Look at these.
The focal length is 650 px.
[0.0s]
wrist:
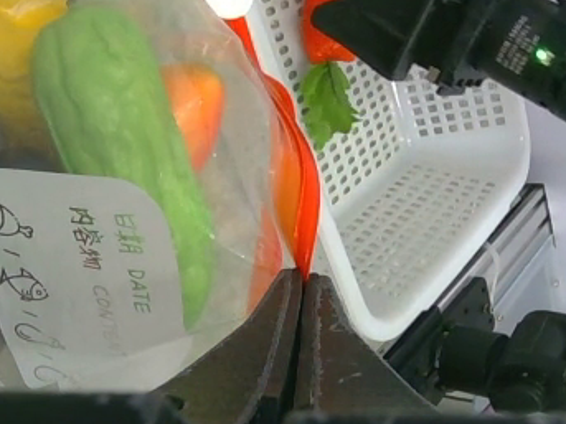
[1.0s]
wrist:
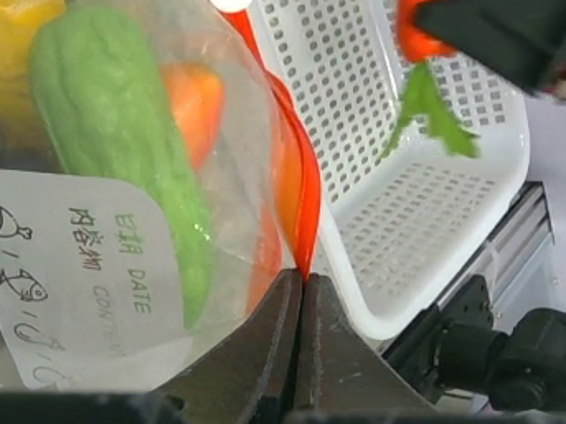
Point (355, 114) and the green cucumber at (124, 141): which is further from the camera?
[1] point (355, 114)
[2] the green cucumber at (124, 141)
1
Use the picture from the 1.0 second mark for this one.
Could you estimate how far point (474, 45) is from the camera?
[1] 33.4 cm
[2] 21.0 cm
1
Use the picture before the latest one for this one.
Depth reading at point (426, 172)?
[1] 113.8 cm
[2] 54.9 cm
2
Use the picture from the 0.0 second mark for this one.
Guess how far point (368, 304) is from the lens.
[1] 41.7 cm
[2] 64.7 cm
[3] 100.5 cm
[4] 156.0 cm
1
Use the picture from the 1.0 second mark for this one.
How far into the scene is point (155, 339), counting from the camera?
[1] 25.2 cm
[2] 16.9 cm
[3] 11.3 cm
2
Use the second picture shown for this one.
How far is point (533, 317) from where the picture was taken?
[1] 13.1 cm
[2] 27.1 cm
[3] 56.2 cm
3
